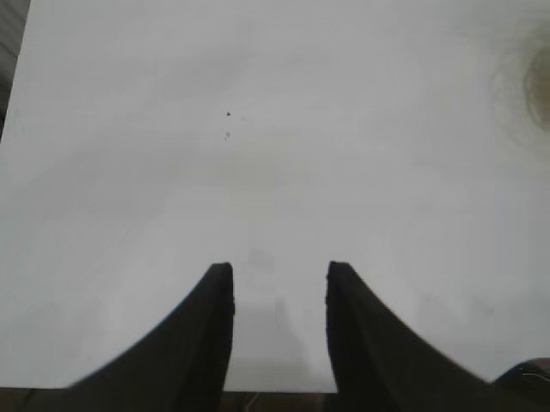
<question>What depth does the camera see the spot at pixel <139, 238> at (inches)? Number only.</question>
<answer>14.1</answer>
<question>how far is the spot at pixel <78, 243> from the spot at pixel <287, 87> in real life
[inches] Number only.</question>
<answer>8.7</answer>
<question>How far is the spot at pixel <399, 281> to the spot at pixel <139, 238> (inches)? Number only.</question>
<answer>8.1</answer>
<question>Which one is closer to the lens, the spot at pixel <118, 376> or the spot at pixel <78, 243>, in this image?</question>
<answer>spot at pixel <118, 376></answer>
<question>distance camera the spot at pixel <287, 87>
[inches] Number only.</question>
<answer>15.7</answer>
<question>please estimate depth for the spot at pixel <399, 281>
[inches] Number only.</question>
<answer>13.2</answer>
<question>At what distance from the camera does the spot at pixel <377, 24> appear (inches)? Number only.</question>
<answer>16.4</answer>
<question>How far apart, point to point, are the spot at pixel <118, 376> and the spot at pixel <377, 24> (inches)? Number only.</question>
<answer>16.2</answer>
